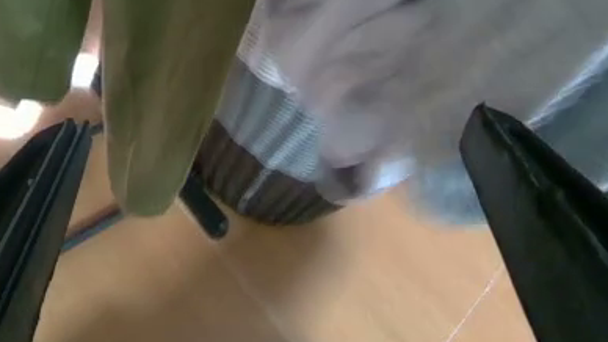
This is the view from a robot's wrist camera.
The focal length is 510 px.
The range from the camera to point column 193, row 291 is 79.6 cm.
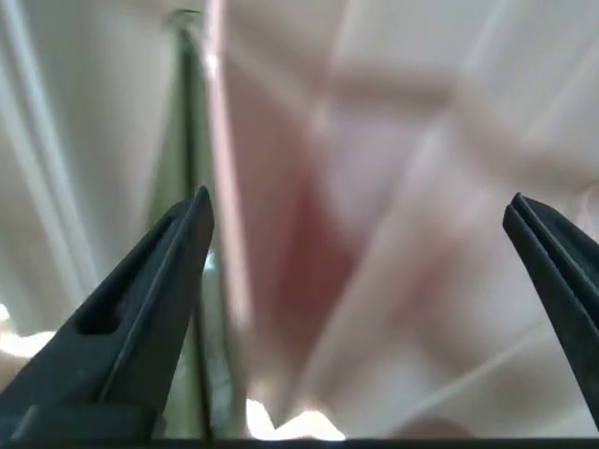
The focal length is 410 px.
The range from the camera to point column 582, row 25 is 27.0 cm.
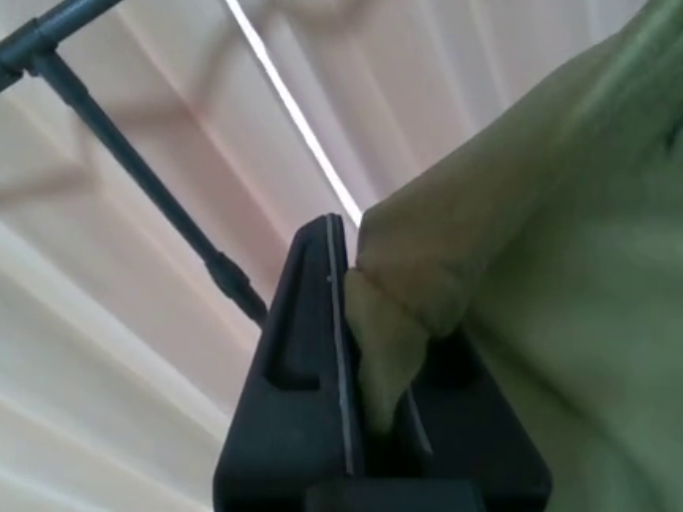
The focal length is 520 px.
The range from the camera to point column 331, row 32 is 63.2 cm.
